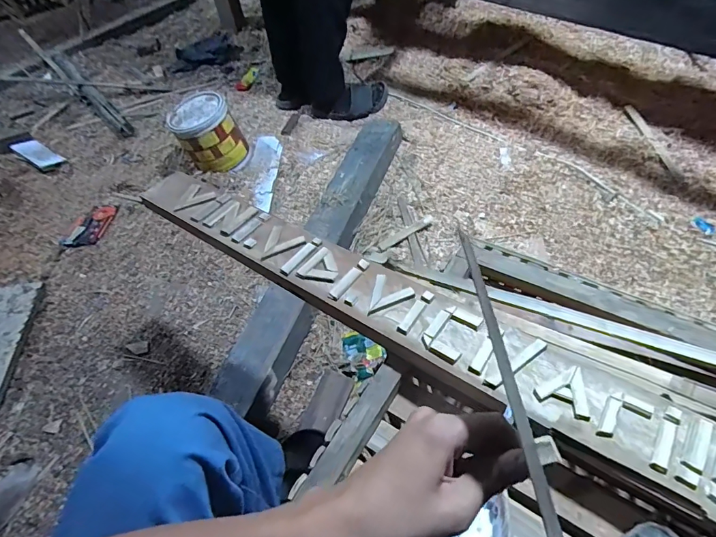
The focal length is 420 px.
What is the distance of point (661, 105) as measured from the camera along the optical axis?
3.753 feet

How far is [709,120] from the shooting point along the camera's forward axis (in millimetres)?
1083

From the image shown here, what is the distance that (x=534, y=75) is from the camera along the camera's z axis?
1.231 metres

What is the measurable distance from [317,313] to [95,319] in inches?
22.34

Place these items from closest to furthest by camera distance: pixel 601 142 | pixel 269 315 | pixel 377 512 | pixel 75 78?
pixel 377 512 → pixel 269 315 → pixel 601 142 → pixel 75 78

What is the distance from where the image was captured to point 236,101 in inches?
65.41

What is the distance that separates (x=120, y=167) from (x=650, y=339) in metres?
1.621

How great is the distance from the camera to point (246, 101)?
5.389ft

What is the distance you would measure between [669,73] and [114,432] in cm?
150.8

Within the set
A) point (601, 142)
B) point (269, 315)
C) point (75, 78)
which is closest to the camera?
point (269, 315)

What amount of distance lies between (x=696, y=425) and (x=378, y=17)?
68.88 inches

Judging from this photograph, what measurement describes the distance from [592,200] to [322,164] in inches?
30.09

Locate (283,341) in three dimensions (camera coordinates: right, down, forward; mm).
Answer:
(-153, 151, 867)

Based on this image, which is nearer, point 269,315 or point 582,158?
point 269,315

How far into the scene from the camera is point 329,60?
142.7 cm

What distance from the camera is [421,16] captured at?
1.608 meters

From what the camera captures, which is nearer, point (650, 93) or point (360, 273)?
point (360, 273)

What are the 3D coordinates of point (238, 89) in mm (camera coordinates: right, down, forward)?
(-497, -743, 1752)

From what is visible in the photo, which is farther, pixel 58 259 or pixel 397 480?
pixel 58 259

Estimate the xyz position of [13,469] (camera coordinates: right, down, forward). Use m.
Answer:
(-0.675, 0.395, 0.827)

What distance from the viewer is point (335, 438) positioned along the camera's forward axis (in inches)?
17.19

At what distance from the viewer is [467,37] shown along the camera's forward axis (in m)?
1.526

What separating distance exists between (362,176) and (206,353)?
1.991 ft
